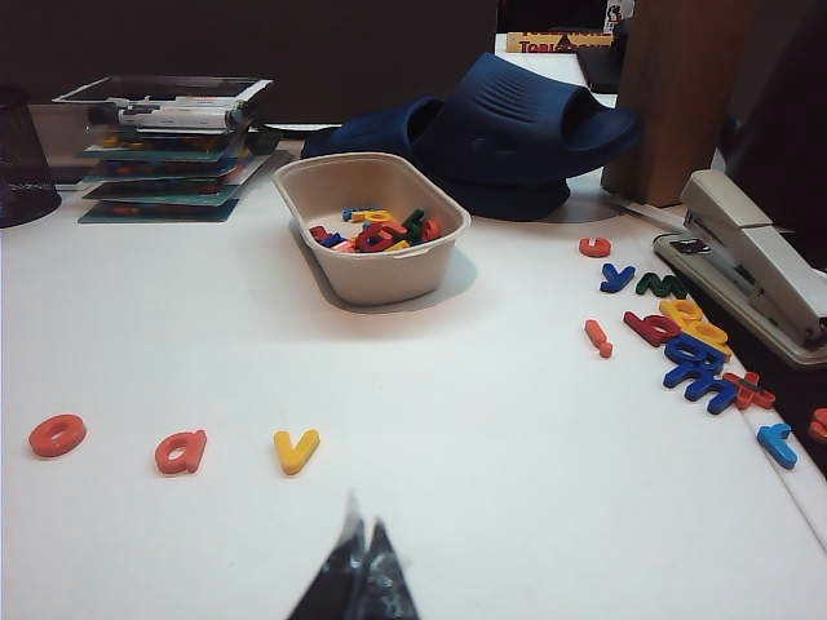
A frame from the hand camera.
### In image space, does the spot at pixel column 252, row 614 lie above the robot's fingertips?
No.

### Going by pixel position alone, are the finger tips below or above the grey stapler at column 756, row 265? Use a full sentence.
In the image, the finger tips are below the grey stapler at column 756, row 265.

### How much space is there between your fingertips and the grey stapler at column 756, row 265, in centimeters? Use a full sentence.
From the fingertips, the distance to the grey stapler at column 756, row 265 comes to 35.7 centimeters.

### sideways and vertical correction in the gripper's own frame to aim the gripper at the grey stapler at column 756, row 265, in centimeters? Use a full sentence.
The alignment correction needed for the grey stapler at column 756, row 265 in the gripper frame is 21.4 centimeters to the right and 8.9 centimeters down.

